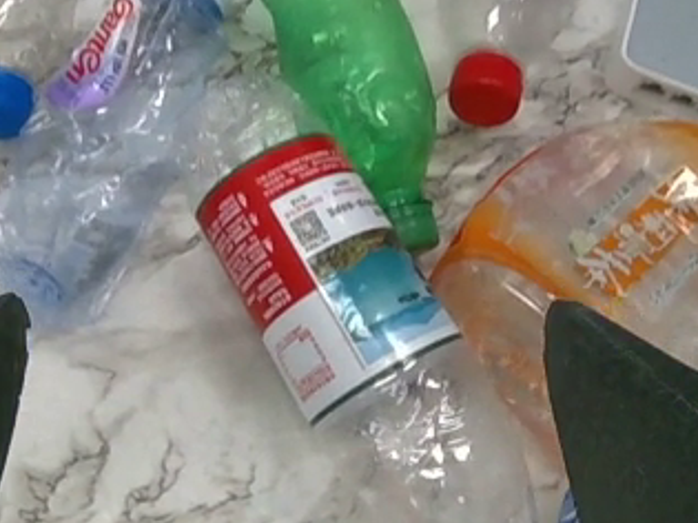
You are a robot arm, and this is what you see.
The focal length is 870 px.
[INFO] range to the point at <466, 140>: 408mm
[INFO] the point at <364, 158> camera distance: 350mm
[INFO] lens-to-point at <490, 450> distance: 307mm
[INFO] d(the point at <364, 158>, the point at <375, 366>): 97mm
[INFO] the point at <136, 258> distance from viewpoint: 359mm
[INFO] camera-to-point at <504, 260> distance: 310mm
